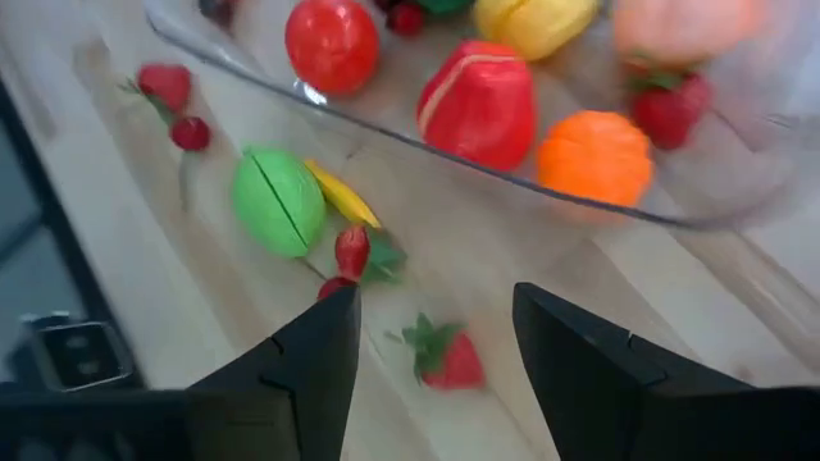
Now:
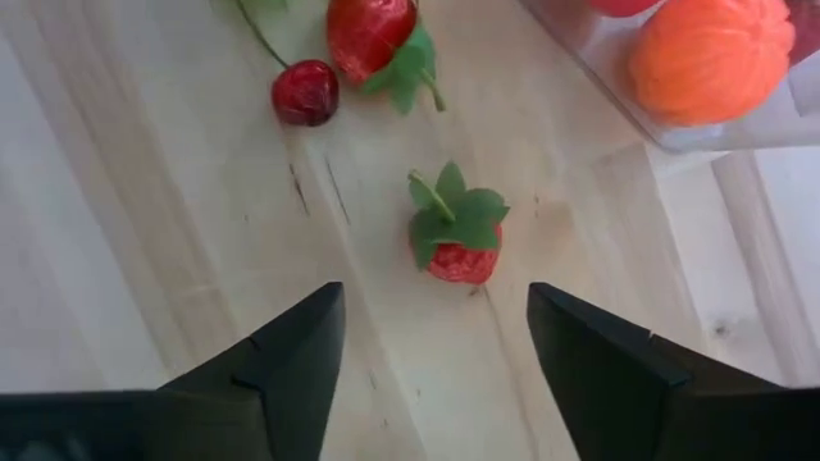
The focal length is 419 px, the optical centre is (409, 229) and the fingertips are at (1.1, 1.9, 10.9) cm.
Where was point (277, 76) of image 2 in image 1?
[322, 285]
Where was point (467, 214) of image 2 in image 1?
[435, 347]
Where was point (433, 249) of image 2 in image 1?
[421, 374]
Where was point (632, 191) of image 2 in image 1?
[594, 279]
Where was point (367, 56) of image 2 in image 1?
[352, 270]
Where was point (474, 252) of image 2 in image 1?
[447, 371]
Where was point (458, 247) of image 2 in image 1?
[434, 370]
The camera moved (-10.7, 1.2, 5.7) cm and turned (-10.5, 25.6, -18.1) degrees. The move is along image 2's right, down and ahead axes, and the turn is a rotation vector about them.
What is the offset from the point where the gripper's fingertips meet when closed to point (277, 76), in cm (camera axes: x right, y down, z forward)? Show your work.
In image 1: (322, 285)
Lens distortion: small
Corrected for the turn = (322, 285) rotated by (10.5, -25.6, 18.1) degrees = (89, 140)
Shift in x = 89 - 277 = -188 px
Pixels from centre = 89 - 409 = -320 px
Depth = (focal length * move right - pixels from centre * move ahead) / shift = (419 * (-10.7) - (-320) * 5.7) / (-188) = (-4483.3 - (-1824)) / (-188) = -2659.3 / (-188) = 14.1 cm
Right of the camera = (x - centre x) * depth / focal length = (277 - 409) * 14.1 / 419 = -4.4 cm
Down from the camera = (y - centre y) * depth / focal length = (76 - 229) * 14.1 / 419 = -5.1 cm
From the fingertips = (right, down, depth) - fingertips = (-4.4, -5.1, 14.1) - (1.1, 1.9, 10.9) = (-5.5, -7.0, 3.2) cm
Would closing now pinch that exact spot? no
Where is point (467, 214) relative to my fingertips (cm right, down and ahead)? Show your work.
In image 1: (435, 347)
Lens distortion: small
Corrected for the turn = (435, 347) rotated by (10.5, -25.6, 18.1) degrees = (215, 246)
Shift in x = 215 - 467 = -252 px
Pixels from centre = 215 - 409 = -194 px
Depth = (focal length * move right - pixels from centre * move ahead) / shift = (419 * (-10.7) - (-194) * 5.7) / (-252) = (-4483.3 - (-1105.8)) / (-252) = -3377.5 / (-252) = 13.4 cm
Right of the camera = (x - centre x) * depth / focal length = (467 - 409) * 13.4 / 419 = 1.9 cm
Down from the camera = (y - centre y) * depth / focal length = (214 - 229) * 13.4 / 419 = -0.5 cm
From the fingertips = (right, down, depth) - fingertips = (1.9, -0.5, 13.4) - (1.1, 1.9, 10.9) = (0.8, -2.4, 2.5) cm
Would closing now pinch that exact spot? no
